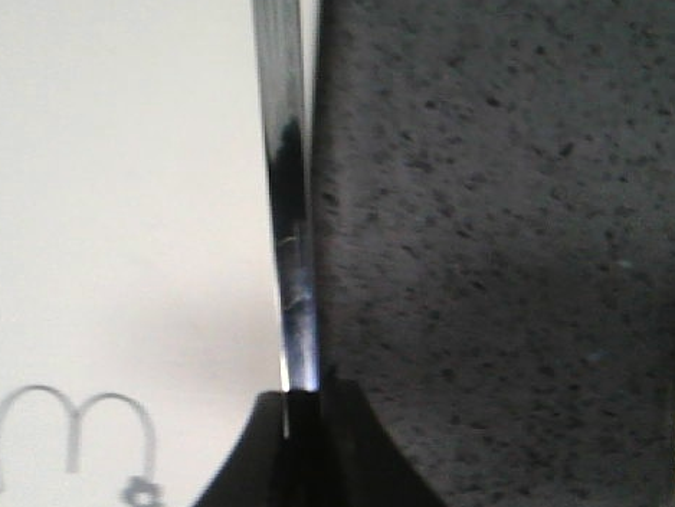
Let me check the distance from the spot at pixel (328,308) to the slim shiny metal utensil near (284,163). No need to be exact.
Best guess: 6 cm.
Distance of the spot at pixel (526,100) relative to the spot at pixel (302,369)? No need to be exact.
~9 cm
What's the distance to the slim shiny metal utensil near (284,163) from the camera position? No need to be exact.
Its depth is about 14 cm.
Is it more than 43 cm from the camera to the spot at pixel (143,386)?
no
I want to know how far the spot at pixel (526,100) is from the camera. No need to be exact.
The depth is 19 cm.
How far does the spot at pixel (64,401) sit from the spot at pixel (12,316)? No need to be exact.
3 cm or so.
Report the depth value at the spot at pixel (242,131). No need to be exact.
Depth: 19 cm.
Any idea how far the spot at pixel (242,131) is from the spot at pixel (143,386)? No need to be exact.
My estimate is 8 cm.
